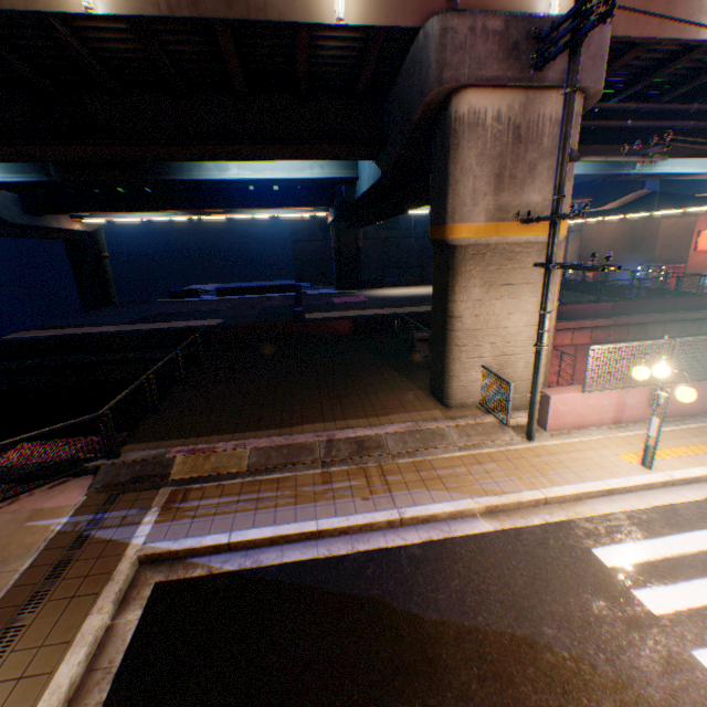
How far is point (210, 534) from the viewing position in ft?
20.1

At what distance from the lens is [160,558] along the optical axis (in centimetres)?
583

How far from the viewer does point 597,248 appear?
3794cm

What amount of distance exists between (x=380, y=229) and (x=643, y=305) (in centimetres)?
3491

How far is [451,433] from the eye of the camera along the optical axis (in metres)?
8.73

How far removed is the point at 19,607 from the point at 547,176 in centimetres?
1275

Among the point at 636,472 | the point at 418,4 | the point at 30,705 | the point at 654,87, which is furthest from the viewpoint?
the point at 654,87

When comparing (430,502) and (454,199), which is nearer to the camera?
(430,502)

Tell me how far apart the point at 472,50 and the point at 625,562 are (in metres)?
10.1

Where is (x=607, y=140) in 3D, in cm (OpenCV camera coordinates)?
(910, -764, 1270)

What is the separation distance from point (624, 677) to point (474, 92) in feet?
33.6

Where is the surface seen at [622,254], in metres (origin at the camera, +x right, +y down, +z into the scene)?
(26.66, -9.80, 35.03)

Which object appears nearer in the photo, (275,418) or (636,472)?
(636,472)

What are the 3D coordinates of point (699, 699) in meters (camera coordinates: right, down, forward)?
(3.77, 3.77, 3.85)

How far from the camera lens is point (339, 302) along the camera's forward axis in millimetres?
30812

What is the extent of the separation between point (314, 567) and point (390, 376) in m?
7.79

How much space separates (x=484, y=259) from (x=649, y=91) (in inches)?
390

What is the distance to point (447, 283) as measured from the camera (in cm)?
919

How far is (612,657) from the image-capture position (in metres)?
4.27

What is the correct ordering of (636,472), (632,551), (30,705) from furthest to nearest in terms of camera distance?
(636,472) > (632,551) > (30,705)

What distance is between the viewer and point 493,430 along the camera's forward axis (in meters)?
8.84

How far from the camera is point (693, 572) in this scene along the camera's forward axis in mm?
5297

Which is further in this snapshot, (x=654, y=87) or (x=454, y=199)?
(x=654, y=87)
